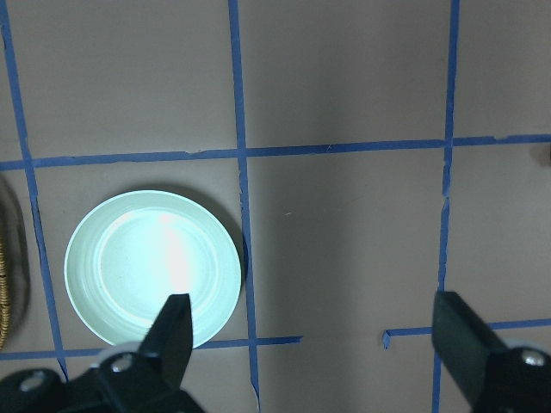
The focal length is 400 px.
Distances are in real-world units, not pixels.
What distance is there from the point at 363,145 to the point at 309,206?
9.4 cm

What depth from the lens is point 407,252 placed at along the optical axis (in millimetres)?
494

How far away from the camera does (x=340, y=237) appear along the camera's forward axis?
487 mm

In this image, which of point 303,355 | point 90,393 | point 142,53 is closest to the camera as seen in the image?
point 90,393

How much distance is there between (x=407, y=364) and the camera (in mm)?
525

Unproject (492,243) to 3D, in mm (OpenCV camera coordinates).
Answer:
(260, 47, 498)

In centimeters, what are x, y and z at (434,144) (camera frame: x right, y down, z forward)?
(17.7, -7.1, 47.0)

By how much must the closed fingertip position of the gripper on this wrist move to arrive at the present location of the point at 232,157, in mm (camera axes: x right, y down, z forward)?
(-69, -93, 304)

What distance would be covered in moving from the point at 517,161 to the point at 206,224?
0.376 m

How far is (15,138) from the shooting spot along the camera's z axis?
0.449m

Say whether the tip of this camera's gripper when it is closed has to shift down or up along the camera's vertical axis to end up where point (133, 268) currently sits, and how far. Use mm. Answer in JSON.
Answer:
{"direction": "down", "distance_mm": 36}

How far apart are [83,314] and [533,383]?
1.581ft

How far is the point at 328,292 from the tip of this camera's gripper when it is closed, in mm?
351

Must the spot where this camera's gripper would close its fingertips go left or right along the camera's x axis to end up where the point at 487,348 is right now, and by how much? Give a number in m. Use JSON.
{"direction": "right", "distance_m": 0.044}

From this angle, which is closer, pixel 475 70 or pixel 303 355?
pixel 475 70

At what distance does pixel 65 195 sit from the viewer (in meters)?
0.463

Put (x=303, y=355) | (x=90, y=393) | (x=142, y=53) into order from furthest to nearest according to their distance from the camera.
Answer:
(x=303, y=355) > (x=142, y=53) > (x=90, y=393)

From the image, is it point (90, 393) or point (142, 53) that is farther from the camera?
point (142, 53)

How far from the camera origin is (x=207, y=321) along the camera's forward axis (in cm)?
48.4

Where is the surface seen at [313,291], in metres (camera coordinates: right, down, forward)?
(0.039, 0.107, 0.499)

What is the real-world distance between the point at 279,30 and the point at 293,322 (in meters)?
0.345

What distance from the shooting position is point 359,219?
1.586ft

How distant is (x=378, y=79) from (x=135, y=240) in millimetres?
335

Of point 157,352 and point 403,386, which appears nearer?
point 157,352

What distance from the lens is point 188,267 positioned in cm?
48.1

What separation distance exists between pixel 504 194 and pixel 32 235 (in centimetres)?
56.5

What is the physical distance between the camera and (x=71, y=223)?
1.540ft
